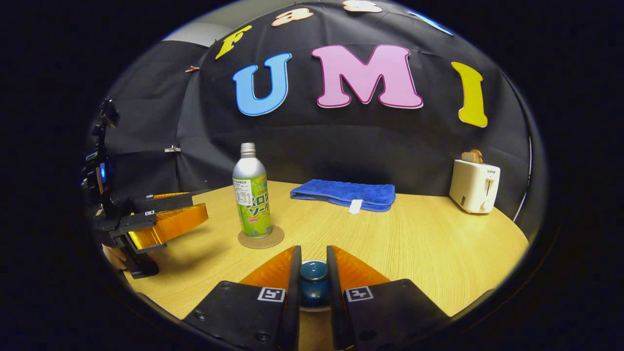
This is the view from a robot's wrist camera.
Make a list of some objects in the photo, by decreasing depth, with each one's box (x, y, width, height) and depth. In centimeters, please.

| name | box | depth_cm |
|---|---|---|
| blue letter U | [233, 53, 59, 63] | 61.4 |
| pink letter M | [312, 45, 111, 64] | 50.1 |
| blue towel | [291, 179, 105, 33] | 45.7 |
| round cork coaster | [238, 225, 47, 24] | 30.1 |
| green aluminum bottle | [233, 143, 40, 95] | 24.5 |

